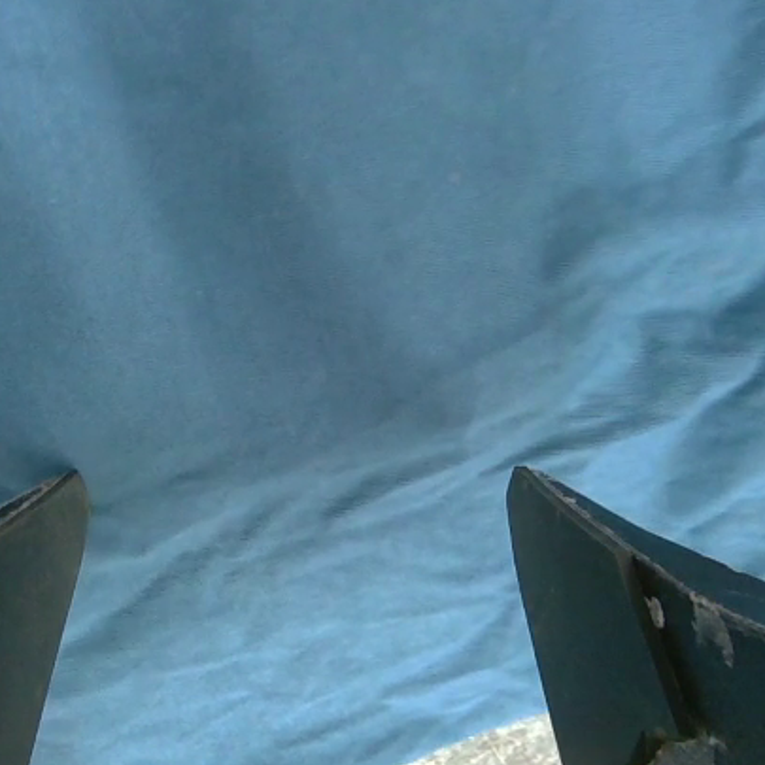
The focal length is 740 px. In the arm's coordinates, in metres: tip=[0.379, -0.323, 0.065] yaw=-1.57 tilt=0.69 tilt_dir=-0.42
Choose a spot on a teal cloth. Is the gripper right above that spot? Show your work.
Teal cloth: pixel (289, 240)
Where the gripper would land: (241, 430)
Gap right in the picture ≈ 0.013 m
Gap up in the picture ≈ 0.048 m
Picture right, in the arm's axes = (cos(yaw), sin(yaw)) = (cos(-1.57), sin(-1.57)) = (0.001, -1.000)
Picture up, in the arm's axes = (-sin(yaw), cos(yaw)) = (1.000, 0.001)
Move = gap right * picture right + gap up * picture up = 0.013 * (0.001, -1.000) + 0.048 * (1.000, 0.001) = (0.048, -0.013) m
Target = tip + move = (0.379, -0.323) + (0.048, -0.013) = (0.427, -0.336) m
Distance to move = sqrt(0.048^2 + (-0.013)^2) = 0.050 m
Lined up (within 0.02 m)? 0.050 >= 0.02, so no
